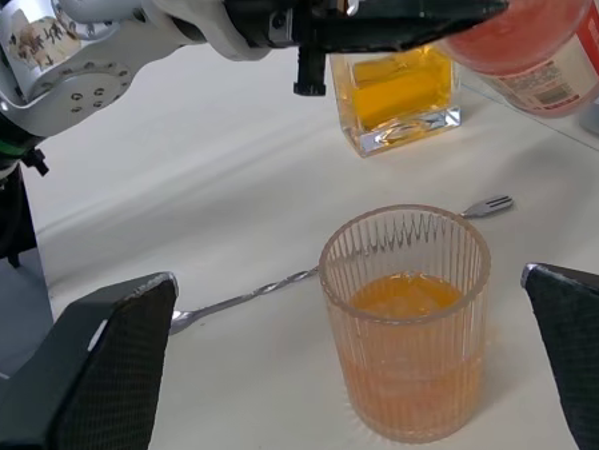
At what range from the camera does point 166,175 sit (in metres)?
0.461

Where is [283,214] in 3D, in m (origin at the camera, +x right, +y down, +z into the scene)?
(-0.012, -0.008, 0.396)

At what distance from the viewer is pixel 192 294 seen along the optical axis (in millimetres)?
346

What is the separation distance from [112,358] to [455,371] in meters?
0.178

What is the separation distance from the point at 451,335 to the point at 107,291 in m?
0.154

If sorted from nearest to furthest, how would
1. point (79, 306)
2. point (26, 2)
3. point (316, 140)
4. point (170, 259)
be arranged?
1. point (79, 306)
2. point (26, 2)
3. point (170, 259)
4. point (316, 140)

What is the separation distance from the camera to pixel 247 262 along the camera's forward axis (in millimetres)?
362

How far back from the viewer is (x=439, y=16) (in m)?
0.218

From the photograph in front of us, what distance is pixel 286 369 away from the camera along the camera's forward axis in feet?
0.956

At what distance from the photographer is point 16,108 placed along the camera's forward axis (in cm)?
28.4

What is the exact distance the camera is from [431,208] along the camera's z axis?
234 mm

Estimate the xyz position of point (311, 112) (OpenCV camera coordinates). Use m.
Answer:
(0.011, -0.106, 0.503)

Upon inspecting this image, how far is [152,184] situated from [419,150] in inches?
8.95

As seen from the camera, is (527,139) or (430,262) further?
(527,139)

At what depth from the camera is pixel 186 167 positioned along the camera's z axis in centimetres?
46.6

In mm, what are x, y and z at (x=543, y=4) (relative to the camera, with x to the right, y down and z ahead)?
(105, -94, 227)

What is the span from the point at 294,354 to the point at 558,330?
0.722 feet

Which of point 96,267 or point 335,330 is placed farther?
point 96,267

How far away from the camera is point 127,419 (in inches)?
2.95

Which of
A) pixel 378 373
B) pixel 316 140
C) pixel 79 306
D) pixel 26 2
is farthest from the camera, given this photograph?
pixel 316 140

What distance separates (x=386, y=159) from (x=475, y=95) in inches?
4.75

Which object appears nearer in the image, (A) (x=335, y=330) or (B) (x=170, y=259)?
(A) (x=335, y=330)
